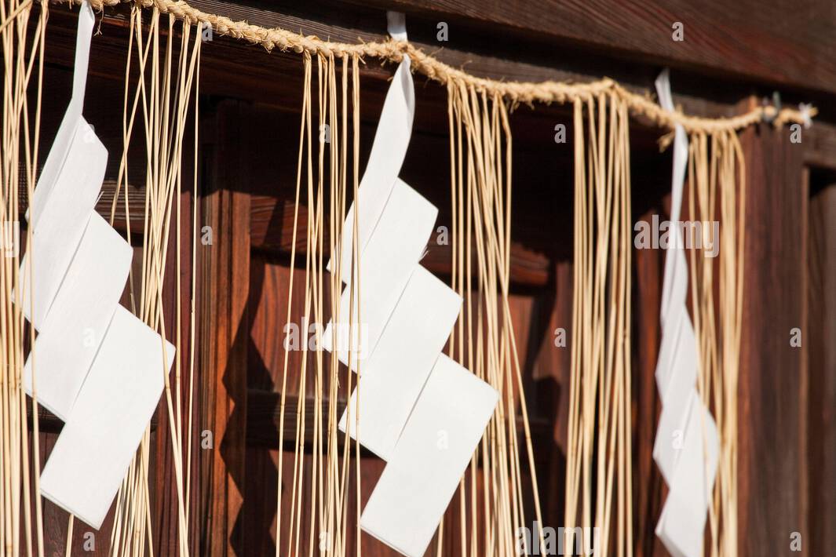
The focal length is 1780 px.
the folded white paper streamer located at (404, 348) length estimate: 0.4 m
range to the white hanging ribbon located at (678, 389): 1.4 m
